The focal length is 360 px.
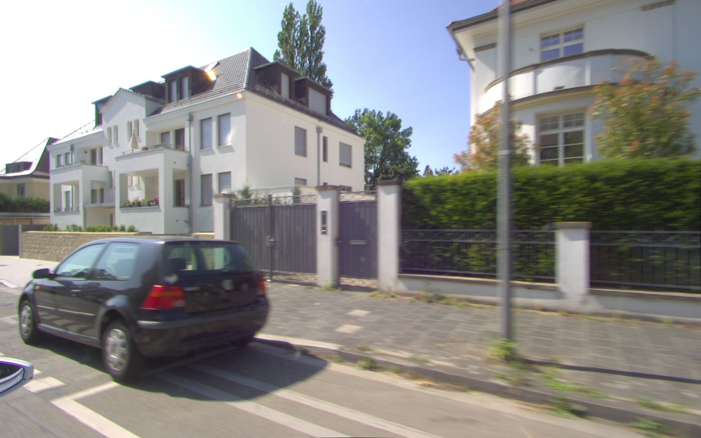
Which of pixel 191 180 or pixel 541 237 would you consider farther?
pixel 191 180

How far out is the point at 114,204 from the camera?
22051 millimetres

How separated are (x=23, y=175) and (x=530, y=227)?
5207 centimetres

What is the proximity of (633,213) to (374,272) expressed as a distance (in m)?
4.54

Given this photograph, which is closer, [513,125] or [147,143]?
[513,125]

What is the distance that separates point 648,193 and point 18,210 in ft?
142

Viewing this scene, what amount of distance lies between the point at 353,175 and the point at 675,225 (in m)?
22.3

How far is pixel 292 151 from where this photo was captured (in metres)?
21.0

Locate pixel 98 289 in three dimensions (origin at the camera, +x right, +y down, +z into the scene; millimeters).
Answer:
(-2689, 657, 3815)

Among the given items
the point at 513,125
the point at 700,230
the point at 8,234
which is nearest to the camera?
the point at 513,125

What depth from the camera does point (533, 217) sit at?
614 centimetres

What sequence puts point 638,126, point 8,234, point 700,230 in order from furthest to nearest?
point 8,234 → point 638,126 → point 700,230

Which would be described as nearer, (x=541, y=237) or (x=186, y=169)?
(x=541, y=237)

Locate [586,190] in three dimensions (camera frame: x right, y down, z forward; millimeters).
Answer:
(3764, -545, 5736)

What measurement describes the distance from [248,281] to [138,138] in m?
21.5

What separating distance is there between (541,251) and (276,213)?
6018 millimetres

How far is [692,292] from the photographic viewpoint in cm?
514

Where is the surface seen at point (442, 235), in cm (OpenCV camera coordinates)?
(185, 20, 725)

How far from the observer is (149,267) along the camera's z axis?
12.0 ft

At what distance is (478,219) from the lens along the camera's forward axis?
6.62 m

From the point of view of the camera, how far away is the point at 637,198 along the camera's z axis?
546 cm

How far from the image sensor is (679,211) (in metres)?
5.23

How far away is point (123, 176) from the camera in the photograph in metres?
21.7
